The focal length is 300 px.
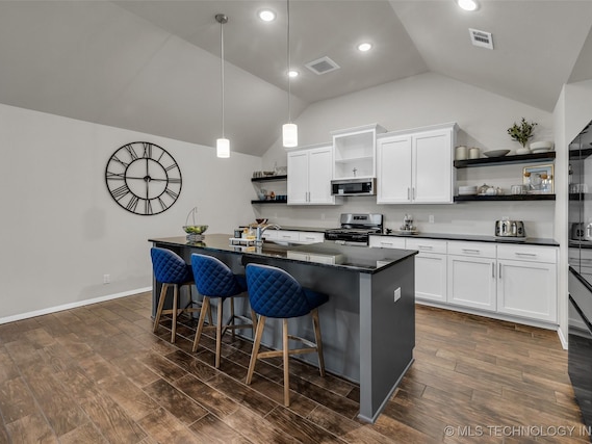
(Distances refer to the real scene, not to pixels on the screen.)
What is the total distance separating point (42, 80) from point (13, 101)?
447mm

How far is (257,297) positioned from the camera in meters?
2.09

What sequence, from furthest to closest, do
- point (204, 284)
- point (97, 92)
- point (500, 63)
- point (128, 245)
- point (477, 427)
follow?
point (128, 245) > point (97, 92) > point (500, 63) > point (204, 284) > point (477, 427)

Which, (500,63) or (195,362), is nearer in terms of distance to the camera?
(195,362)

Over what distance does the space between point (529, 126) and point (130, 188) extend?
5.49 metres

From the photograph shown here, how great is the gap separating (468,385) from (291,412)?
52.1 inches

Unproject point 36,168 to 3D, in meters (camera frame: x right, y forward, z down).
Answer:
(-3.15, 3.73, -0.65)

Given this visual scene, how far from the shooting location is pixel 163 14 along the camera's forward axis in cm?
311

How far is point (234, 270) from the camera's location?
123 inches

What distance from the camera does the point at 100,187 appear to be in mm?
4274

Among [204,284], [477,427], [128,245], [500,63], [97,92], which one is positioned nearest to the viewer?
[477,427]

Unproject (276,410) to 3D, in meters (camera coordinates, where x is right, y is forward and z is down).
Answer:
(-0.13, 1.95, 1.21)

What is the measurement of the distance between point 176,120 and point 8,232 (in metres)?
2.57

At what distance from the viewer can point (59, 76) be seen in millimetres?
3458

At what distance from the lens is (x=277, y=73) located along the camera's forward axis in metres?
4.47

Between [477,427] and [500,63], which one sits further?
[500,63]

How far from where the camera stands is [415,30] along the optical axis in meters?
3.21

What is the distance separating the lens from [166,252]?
2.95 metres

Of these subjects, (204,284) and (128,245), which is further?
(128,245)

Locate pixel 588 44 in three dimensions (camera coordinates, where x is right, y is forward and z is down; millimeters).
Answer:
(2183, 2205, -1328)

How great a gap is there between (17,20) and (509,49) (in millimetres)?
4501

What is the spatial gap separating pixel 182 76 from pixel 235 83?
783 millimetres

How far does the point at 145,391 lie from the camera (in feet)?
7.13
